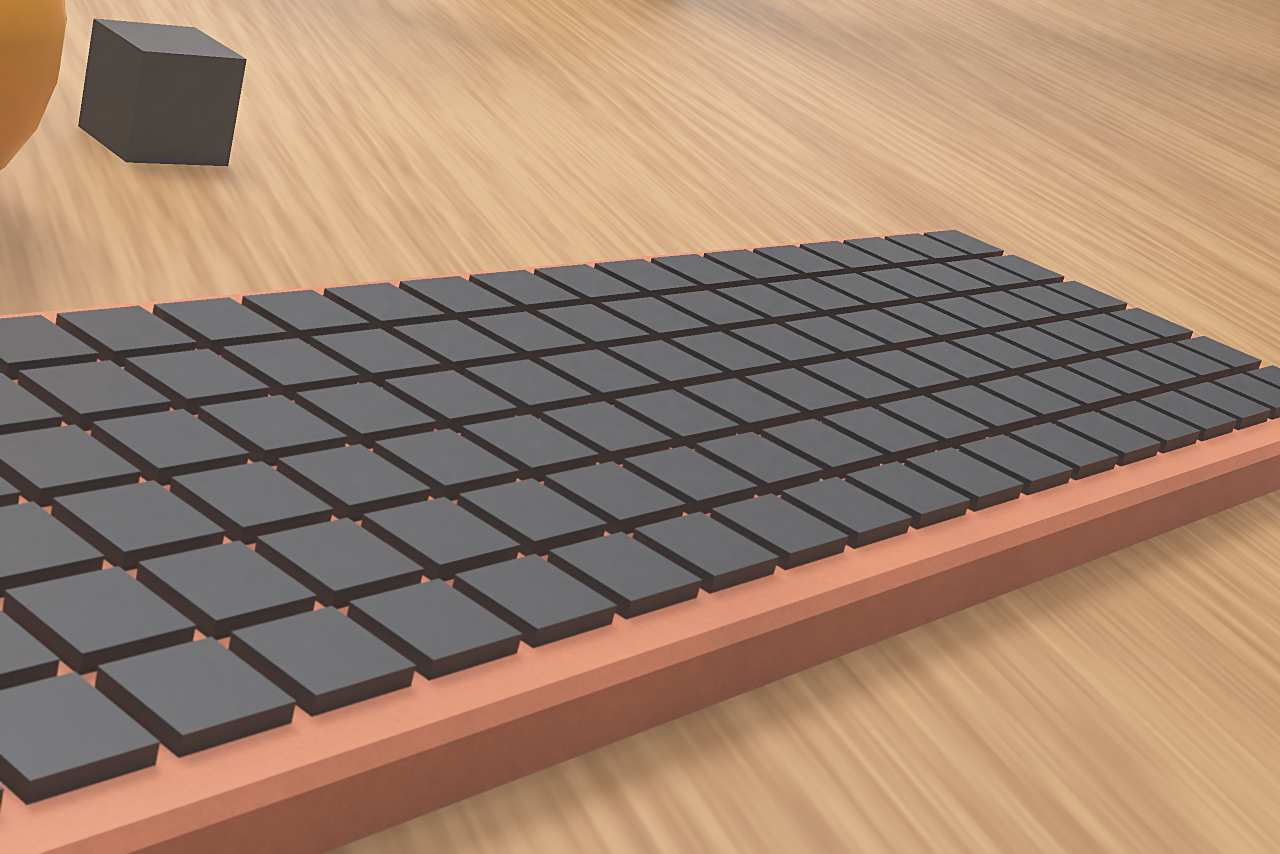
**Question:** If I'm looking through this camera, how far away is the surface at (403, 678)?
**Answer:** 23.9 centimetres, roughly.

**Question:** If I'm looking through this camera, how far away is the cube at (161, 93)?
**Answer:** 45.9 centimetres, roughly.

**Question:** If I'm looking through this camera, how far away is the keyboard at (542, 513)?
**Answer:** 29.1 centimetres, roughly.

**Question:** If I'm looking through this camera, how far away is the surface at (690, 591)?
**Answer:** 28.2 centimetres, roughly.

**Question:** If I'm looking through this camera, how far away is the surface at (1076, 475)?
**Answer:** 37.3 centimetres, roughly.

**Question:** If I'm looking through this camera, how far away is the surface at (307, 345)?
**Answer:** 33.1 centimetres, roughly.

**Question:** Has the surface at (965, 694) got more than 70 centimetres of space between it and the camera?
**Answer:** No

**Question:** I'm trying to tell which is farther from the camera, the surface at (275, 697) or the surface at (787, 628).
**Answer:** The surface at (787, 628) lies farther out.

